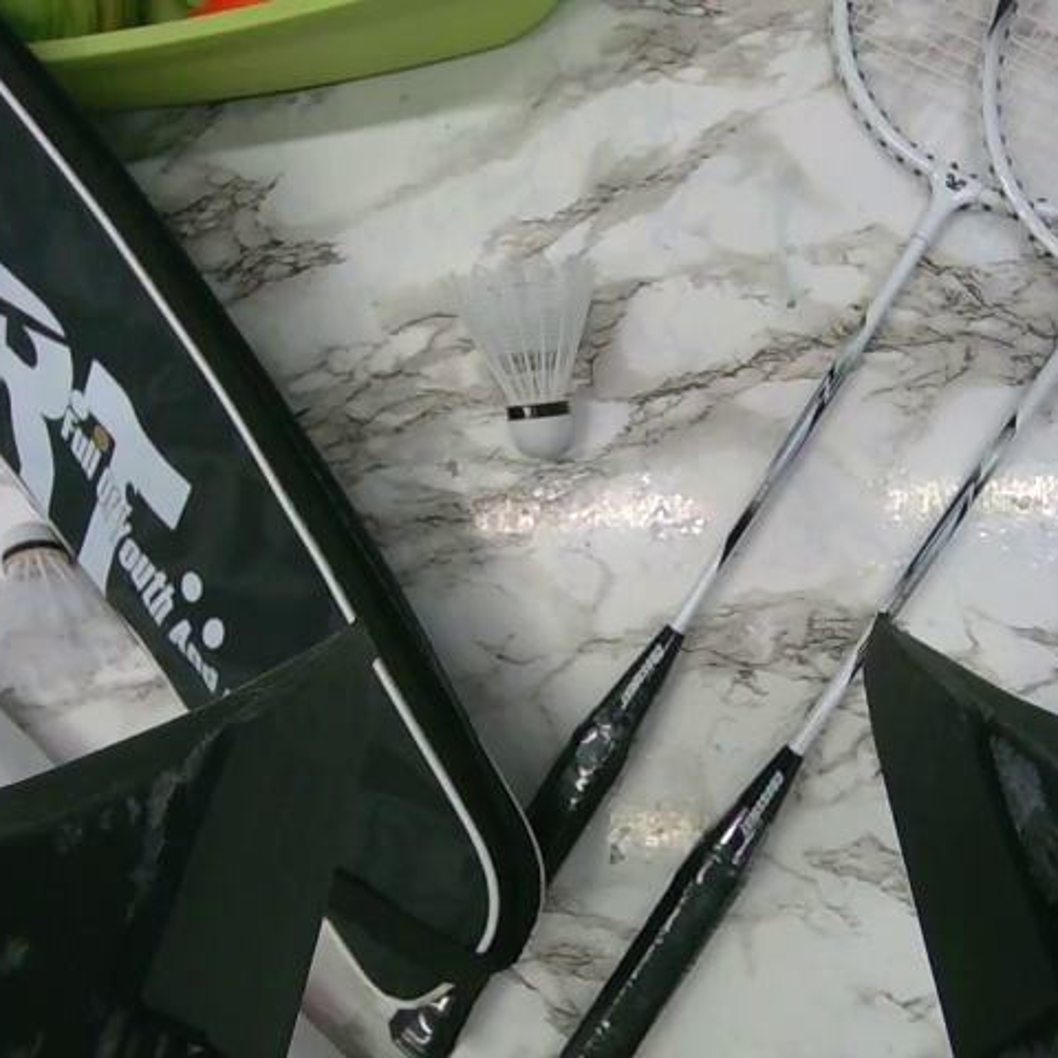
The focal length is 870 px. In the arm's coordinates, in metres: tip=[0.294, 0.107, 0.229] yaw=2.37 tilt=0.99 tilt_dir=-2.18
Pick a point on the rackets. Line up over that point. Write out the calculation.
Rackets: pixel (613, 739)
Where the gripper would land: (759, 628)
Error right in the picture: about -0.056 m
Error up in the picture: about -0.044 m
Picture right, in the arm's axes = (cos(yaw), sin(yaw)) = (cos(2.37), sin(2.37)) = (-0.717, 0.697)
Picture up, in the arm's axes = (-sin(yaw), cos(yaw)) = (-0.697, -0.717)
Move = error right * picture right + error up * picture up = -0.056 * (-0.717, 0.697) + (-0.044) * (-0.697, -0.717) = (0.071, -0.007) m
New position = tip + move = (0.294, 0.107) + (0.071, -0.007) = (0.365, 0.100) m
Distance to move = sqrt(0.071^2 + (-0.007)^2) = 0.071 m
Lined up before moving (within 0.02 m)? 0.071 >= 0.02, so no
